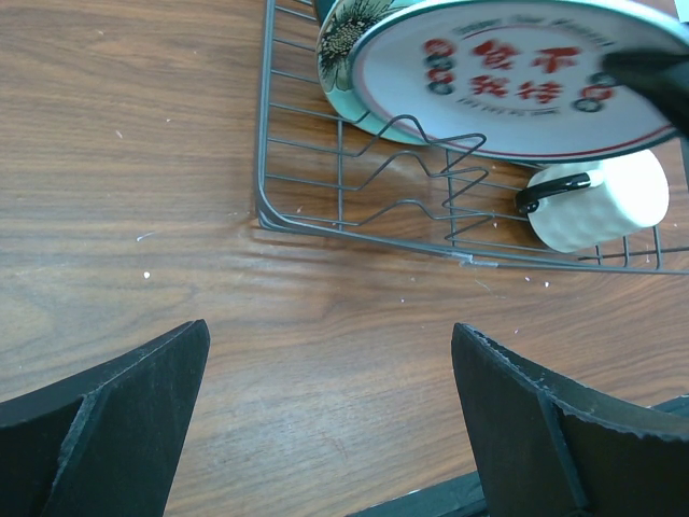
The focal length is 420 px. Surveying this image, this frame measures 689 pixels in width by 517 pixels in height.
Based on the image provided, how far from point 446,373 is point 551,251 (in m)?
0.180

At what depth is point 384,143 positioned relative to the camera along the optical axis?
15.09 inches

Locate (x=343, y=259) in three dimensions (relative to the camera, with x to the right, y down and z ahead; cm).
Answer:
(-0.6, -0.2, 34.9)

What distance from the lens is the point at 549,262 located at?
43.4 cm

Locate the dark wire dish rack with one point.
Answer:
[262,129]

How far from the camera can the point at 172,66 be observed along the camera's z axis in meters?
0.319

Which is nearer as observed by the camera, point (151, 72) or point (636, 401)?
point (151, 72)

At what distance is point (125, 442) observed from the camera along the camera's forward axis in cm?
9.4

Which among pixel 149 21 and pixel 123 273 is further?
pixel 149 21

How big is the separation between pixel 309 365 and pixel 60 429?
0.254 m

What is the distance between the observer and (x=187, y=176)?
0.309 m

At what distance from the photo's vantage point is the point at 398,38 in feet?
0.760

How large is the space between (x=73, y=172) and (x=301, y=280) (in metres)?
0.173

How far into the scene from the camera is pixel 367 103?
0.985 feet

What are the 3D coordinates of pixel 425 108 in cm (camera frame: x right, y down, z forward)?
(5.4, -11.2, 30.5)

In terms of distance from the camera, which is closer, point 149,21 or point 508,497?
point 508,497

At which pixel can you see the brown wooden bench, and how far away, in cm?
[129,162], 29.5 cm

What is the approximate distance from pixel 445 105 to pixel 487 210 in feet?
0.490

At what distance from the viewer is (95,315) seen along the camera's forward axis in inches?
10.64
